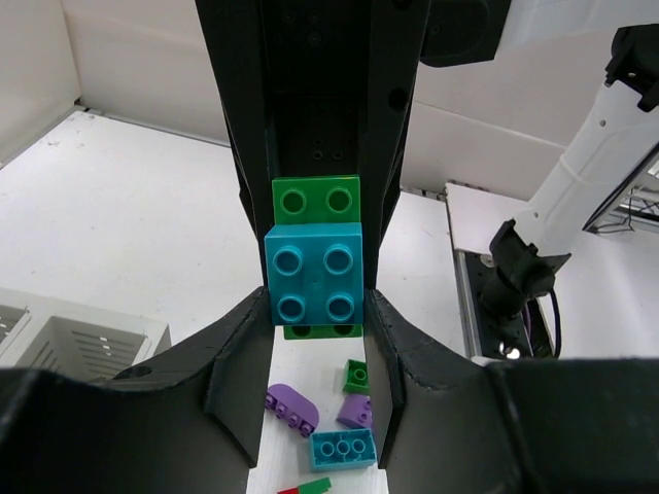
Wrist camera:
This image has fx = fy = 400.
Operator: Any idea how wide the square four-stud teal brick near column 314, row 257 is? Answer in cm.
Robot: 3 cm
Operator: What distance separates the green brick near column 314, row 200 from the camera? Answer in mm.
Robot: 146 mm
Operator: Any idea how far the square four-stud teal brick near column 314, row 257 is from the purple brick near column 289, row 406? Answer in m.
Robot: 0.32 m
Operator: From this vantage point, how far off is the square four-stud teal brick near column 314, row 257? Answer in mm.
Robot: 131 mm
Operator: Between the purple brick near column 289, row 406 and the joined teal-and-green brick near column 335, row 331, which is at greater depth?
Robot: the purple brick
